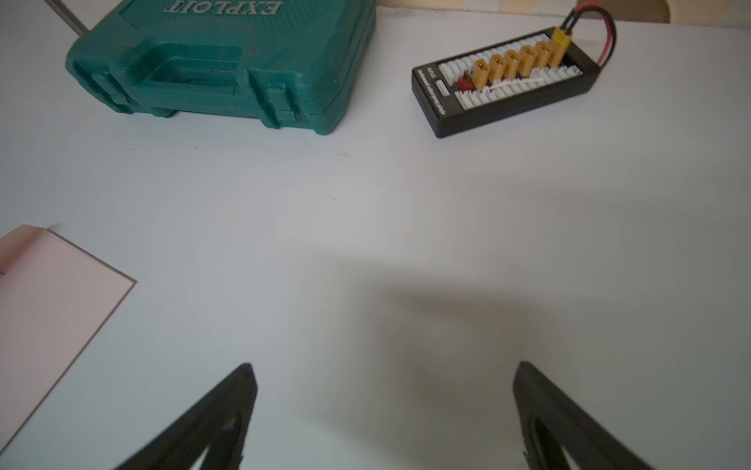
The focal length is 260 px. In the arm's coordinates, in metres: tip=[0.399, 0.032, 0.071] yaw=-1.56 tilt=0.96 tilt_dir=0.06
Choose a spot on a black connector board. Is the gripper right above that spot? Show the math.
Black connector board: pixel (508, 77)
Spot straight below the gripper: (387, 382)
Offset right in the image ≈ 0.102 m
Offset up in the image ≈ 0.205 m
Image right, in the arm's axes = (cos(yaw), sin(yaw)) = (cos(-1.56), sin(-1.56)) = (0.011, -1.000)
Image up, in the arm's axes = (-sin(yaw), cos(yaw)) = (1.000, 0.011)
Move = offset right · image right + offset up · image up = 0.102 · (0.011, -1.000) + 0.205 · (1.000, 0.011) = (0.206, -0.100) m
Target = tip + move = (0.399, 0.032) + (0.206, -0.100) = (0.605, -0.068) m
Distance to move = √(0.206² + (-0.100)²) = 0.229 m
Lined up (within 0.02 m)? 0.229 ≥ 0.02, so no
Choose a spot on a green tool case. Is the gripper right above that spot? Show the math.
Green tool case: pixel (228, 61)
Spot straight below the gripper: (387, 382)
Offset right in the image ≈ -0.130 m
Offset up in the image ≈ 0.219 m
Image right, in the arm's axes = (cos(yaw), sin(yaw)) = (cos(-1.56), sin(-1.56)) = (0.011, -1.000)
Image up, in the arm's axes = (-sin(yaw), cos(yaw)) = (1.000, 0.011)
Move = offset right · image right + offset up · image up = -0.130 · (0.011, -1.000) + 0.219 · (1.000, 0.011) = (0.218, 0.132) m
Target = tip + move = (0.399, 0.032) + (0.218, 0.132) = (0.617, 0.164) m
Distance to move = √(0.218² + 0.132²) = 0.255 m
Lined up (within 0.02 m)? 0.255 ≥ 0.02, so no
